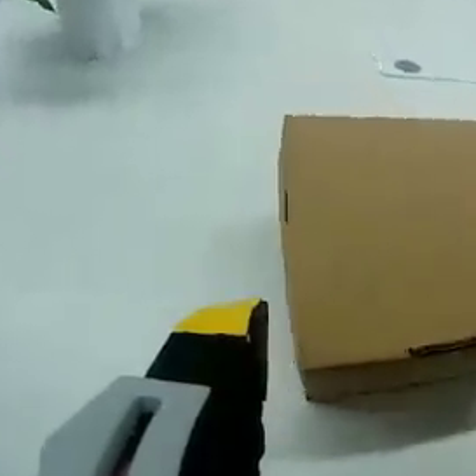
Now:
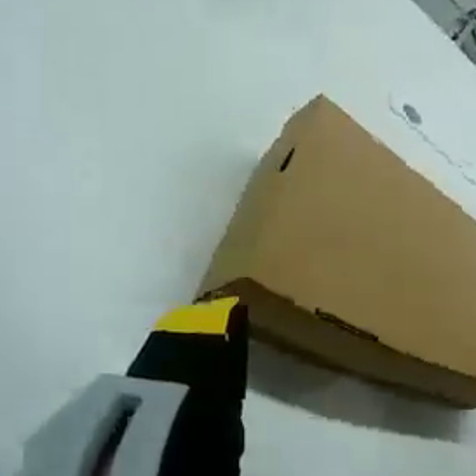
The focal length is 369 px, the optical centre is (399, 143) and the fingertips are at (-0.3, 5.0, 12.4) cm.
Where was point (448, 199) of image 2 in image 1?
out of view
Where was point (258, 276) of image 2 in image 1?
[320, 358]
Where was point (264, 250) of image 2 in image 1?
[312, 322]
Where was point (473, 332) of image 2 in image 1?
out of view
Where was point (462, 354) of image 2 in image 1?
out of view
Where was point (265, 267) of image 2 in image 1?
[324, 340]
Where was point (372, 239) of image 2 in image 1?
[427, 225]
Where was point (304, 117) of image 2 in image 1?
[286, 149]
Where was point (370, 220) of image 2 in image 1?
[413, 205]
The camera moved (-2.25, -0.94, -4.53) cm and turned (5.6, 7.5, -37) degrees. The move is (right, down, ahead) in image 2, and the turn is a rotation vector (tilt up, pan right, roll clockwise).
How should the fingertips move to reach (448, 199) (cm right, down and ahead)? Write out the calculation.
Match in image 1: out of view, so can't triangulate
Estimated depth ≈ 31.4 cm
Right of the camera = (x - centre x) · depth / focal length = (448 - 399) · 31.4 / 369 = 4.2 cm
Down from the camera = (y - centre y) · depth / focal length = (199 - 143) · 31.4 / 369 = 4.8 cm
From the fingertips = (right, down, depth) - fingertips = (4.2, 4.8, 31.4) - (-0.3, 5.0, 12.4) = (4.5, -0.2, 19.0) cm
Between the fingers? no
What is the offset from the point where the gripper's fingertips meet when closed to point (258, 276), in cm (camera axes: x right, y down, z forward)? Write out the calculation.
Match in image 1: (320, 358)
Lens distortion: large, but it mostly cancels out here
Corrected for the turn = (320, 358) rotated by (-5.6, -7.5, 37) degrees = (123, 302)
Disparity in x = 123 - 258 = -135 px
Pixels from centre = 123 - 399 = -276 px
Depth = (focal length · move right - pixels from centre · move ahead) / disparity = (369 · (-2.25) - (-276) · (-4.53)) / (-135) = (-830.25 - 1250.28) / (-135) = -2080.53 / (-135) = 15.4 cm
Right of the camera ≈ -6.6 cm
Down from the camera ≈ 6.1 cm
From the fingertips = (right, down, depth) - fingertips = (-6.6, 6.1, 15.4) - (-0.3, 5.0, 12.4) = (-6.3, 1.1, 3.0) cm
Between the fingers? no
